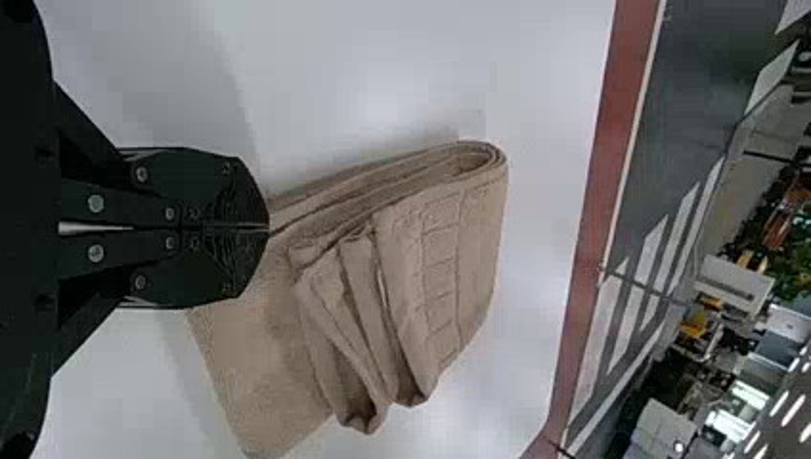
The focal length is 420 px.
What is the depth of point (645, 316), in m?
5.765
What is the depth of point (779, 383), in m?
9.404
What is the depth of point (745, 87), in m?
4.925
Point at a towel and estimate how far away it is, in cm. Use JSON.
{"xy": [356, 316], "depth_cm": 27.2}
